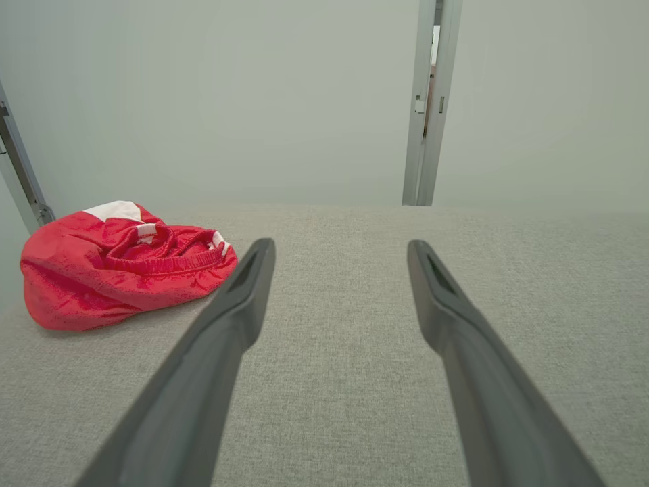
Prompt: What distance separates the surface at <471, 35> from the surface at <371, 143> in millimetres?
Response: 298

Prompt: What is the depth value of the surface at <5, 302> in millimetres?
Response: 658

Prompt: What's the depth of the surface at <371, 143> in this frame in millimetres?
Response: 782

